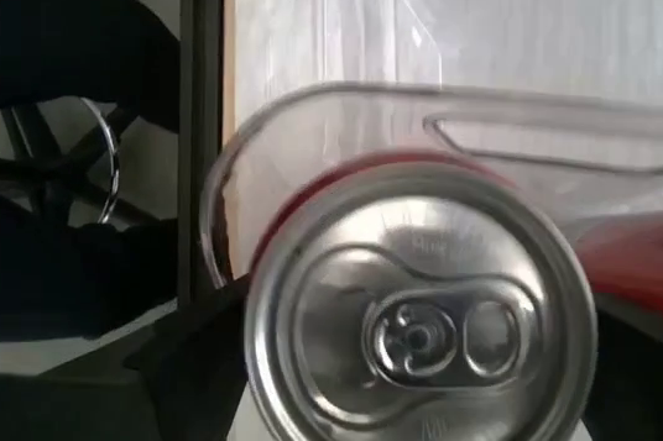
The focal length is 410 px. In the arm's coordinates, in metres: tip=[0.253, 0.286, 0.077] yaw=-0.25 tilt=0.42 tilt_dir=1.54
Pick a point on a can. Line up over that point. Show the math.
Can: pixel (422, 319)
Where the gripper would land: (400, 289)
Error right in the image ~ 0.005 m
Error up in the image ~ -0.003 m
Image right, in the arm's axes = (cos(yaw), sin(yaw)) = (cos(-0.25), sin(-0.25)) = (0.969, -0.247)
Image up, in the arm's axes = (-sin(yaw), cos(yaw)) = (0.247, 0.969)
Move = error right * image right + error up * image up = 0.005 * (0.969, -0.247) + (-0.003) * (0.247, 0.969) = (0.004, -0.004) m
Target = tip + move = (0.253, 0.286) + (0.004, -0.004) = (0.257, 0.282) m
Distance to move = sqrt(0.004**2 + (-0.004)**2) = 0.006 m
Lined up before the move (within 0.02 m)? 0.006 < 0.02, so yes
